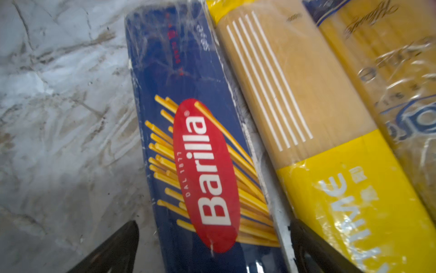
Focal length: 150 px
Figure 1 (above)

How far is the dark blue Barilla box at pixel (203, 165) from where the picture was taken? approximately 9 cm
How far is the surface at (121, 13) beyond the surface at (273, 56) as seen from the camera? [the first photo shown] approximately 4 cm
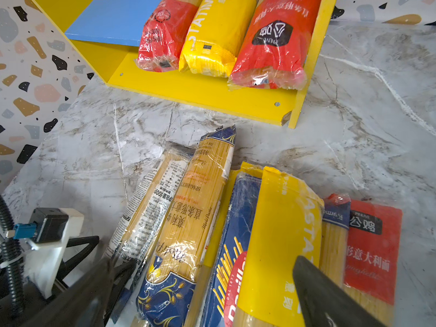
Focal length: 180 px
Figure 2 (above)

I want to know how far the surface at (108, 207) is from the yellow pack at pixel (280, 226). approximately 33 cm
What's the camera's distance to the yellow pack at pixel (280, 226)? approximately 22 cm
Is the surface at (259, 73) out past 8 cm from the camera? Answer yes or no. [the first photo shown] yes
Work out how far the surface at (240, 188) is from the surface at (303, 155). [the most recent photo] approximately 14 cm
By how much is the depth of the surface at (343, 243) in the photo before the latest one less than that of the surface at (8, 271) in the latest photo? 8 cm
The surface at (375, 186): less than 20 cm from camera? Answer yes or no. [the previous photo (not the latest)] yes
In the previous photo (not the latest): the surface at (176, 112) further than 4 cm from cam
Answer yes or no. yes
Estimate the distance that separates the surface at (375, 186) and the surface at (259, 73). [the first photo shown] approximately 11 cm
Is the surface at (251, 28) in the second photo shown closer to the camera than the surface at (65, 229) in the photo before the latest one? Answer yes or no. no
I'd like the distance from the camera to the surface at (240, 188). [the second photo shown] approximately 26 cm
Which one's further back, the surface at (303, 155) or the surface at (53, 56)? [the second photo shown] the surface at (53, 56)
